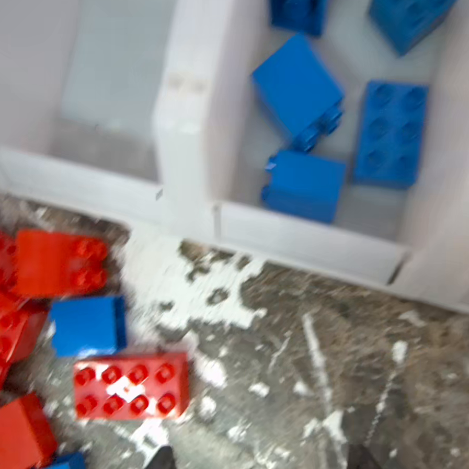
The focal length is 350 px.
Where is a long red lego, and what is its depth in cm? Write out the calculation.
Pixel: (134, 387)
Endpoints: (74, 389), (188, 384)
Size in the image = √((188 - 74)² + (389 - 384)²) = 114 px
True size ≈ 6.7 cm
Depth = focal length × true size / size in the image = 350 × 6.7 / 114 = 20.6 cm
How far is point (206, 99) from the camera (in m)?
0.135
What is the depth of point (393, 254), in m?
0.164
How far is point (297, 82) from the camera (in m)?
0.176
